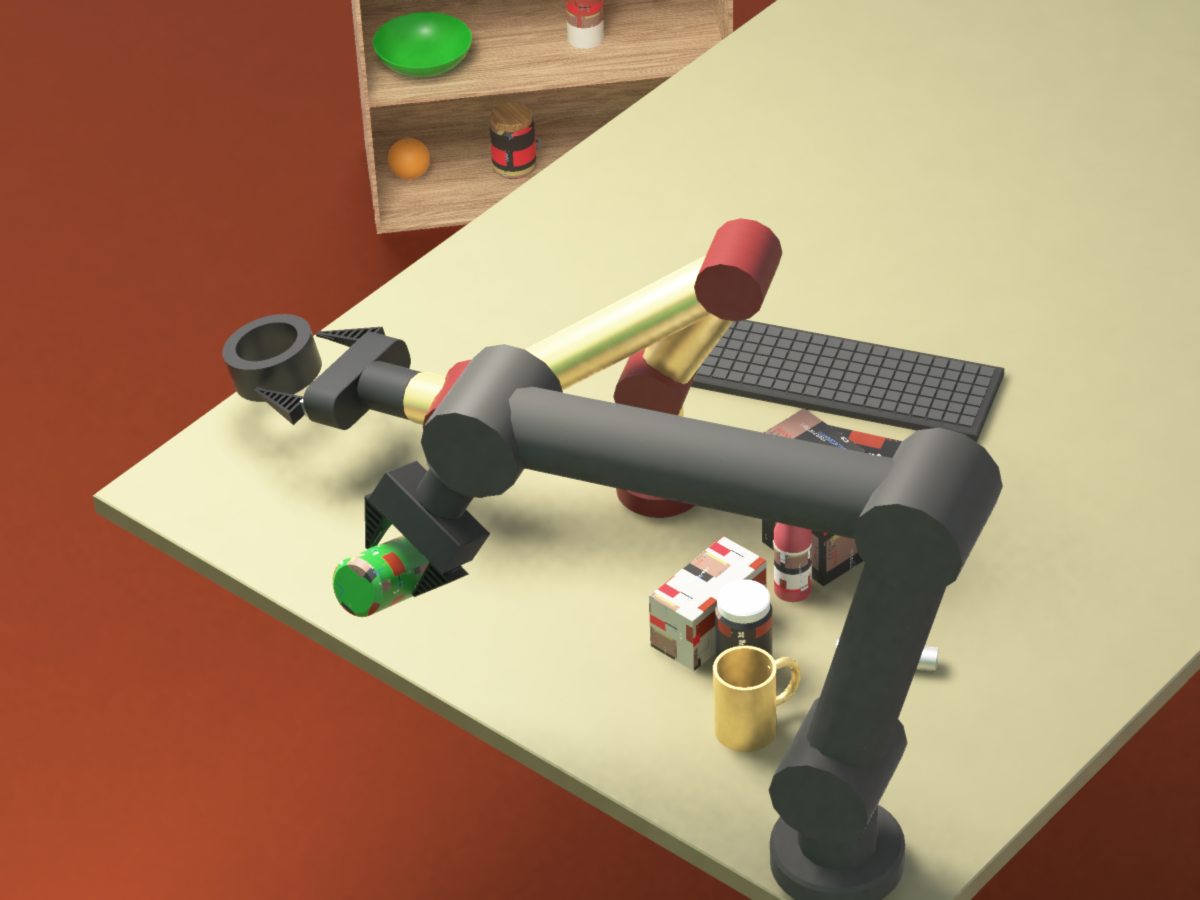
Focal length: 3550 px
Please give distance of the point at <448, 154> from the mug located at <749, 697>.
About 247 centimetres.
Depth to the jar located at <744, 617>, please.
About 382 centimetres.
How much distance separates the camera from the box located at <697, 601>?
About 387 centimetres.
